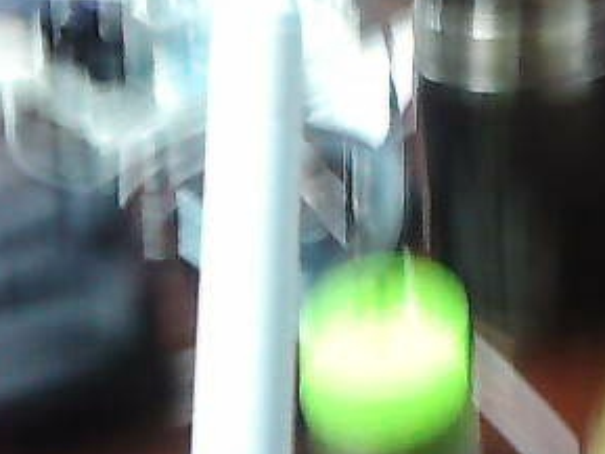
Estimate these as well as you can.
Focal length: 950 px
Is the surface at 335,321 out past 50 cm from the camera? nope
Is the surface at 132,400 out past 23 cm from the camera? yep
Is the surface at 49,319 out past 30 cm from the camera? yep
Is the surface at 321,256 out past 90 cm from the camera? nope
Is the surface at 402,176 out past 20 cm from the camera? yep
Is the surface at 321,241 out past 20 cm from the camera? yep
